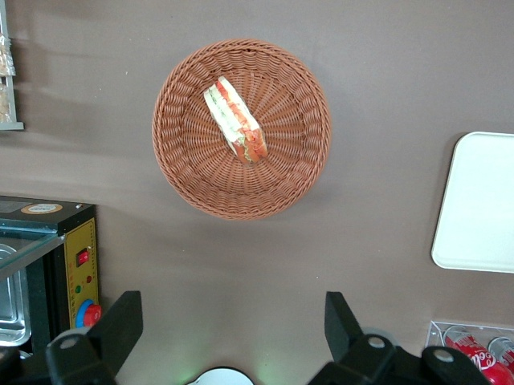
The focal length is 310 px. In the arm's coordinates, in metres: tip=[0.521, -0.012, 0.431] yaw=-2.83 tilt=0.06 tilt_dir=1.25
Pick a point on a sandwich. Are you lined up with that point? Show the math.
Sandwich: at (235, 119)
Going straight down, the gripper lands at: (259, 176)
Error right in the picture ≈ -0.031 m
Error up in the picture ≈ 0.098 m
Picture right, in the arm's axes = (cos(yaw), sin(yaw)) = (cos(-2.83), sin(-2.83)) = (-0.952, -0.307)
Picture up, in the arm's axes = (-sin(yaw), cos(yaw)) = (0.307, -0.952)
Move = error right × picture right + error up × picture up = -0.031 × (-0.952, -0.307) + 0.098 × (0.307, -0.952) = (0.060, -0.084) m
Target = tip + move = (0.521, -0.012) + (0.060, -0.084) = (0.581, -0.096) m
Length of the move = √(0.060² + (-0.084)²) = 0.103 m
Lined up (within 0.02 m)? 0.103 ≥ 0.02, so no
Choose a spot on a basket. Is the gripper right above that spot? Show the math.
Basket: at (192, 172)
Going straight down, the gripper lands at: (259, 176)
Error right in the picture ≈ -0.122 m
Error up in the picture ≈ 0.008 m
Picture right, in the arm's axes = (cos(yaw), sin(yaw)) = (cos(-2.83), sin(-2.83)) = (-0.952, -0.307)
Picture up, in the arm's axes = (-sin(yaw), cos(yaw)) = (0.307, -0.952)
Move = error right × picture right + error up × picture up = -0.122 × (-0.952, -0.307) + 0.008 × (0.307, -0.952) = (0.119, 0.030) m
Target = tip + move = (0.521, -0.012) + (0.119, 0.030) = (0.640, 0.018) m
Length of the move = √(0.119² + 0.030²) = 0.123 m
Lined up (within 0.02 m)? 0.123 ≥ 0.02, so no
